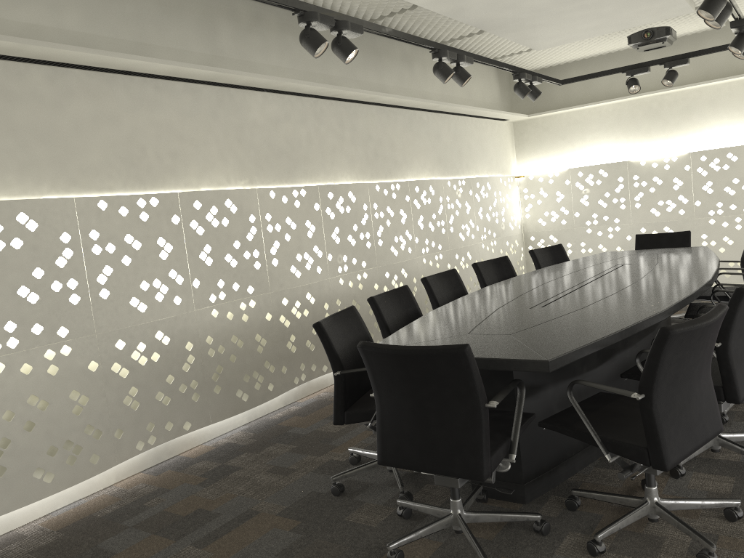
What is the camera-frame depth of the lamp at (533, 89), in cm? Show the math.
Edge pixels: (530, 75), (534, 101)
Physical size parallel to the image plane ≈ 20.3 cm
Size in the image = sqrt((534 - 530)^2 + (101 - 75)^2) = 26 px
Focal length ≈ 640 px
Distance from the camera = focal length * physical size / size in the image = 640 * 20.3 / 26 = 499.7 cm
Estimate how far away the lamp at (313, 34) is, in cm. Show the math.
Edge pixels: (314, 11), (315, 58)
Physical size parallel to the image plane ≈ 20.3 cm
Size in the image = sqrt((315 - 314)^2 + (58 - 11)^2) = 47 px
Distance from the camera = focal length * physical size / size in the image = 640 * 20.3 / 47 = 276.4 cm
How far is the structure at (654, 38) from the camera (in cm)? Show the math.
Edge pixels: (627, 44), (676, 33)
Physical size parallel to the image plane ≈ 40.8 cm
Size in the image = sqrt((676 - 627)^2 + (44 - 33)^2) = 50 px
Distance from the camera = focal length * physical size / size in the image = 640 * 40.8 / 50 = 522.2 cm
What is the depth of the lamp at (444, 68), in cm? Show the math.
Edge pixels: (438, 49), (445, 83)
Physical size parallel to the image plane ≈ 20.5 cm
Size in the image = sqrt((445 - 438)^2 + (83 - 49)^2) = 35 px
Distance from the camera = focal length * physical size / size in the image = 640 * 20.5 / 35 = 374.9 cm
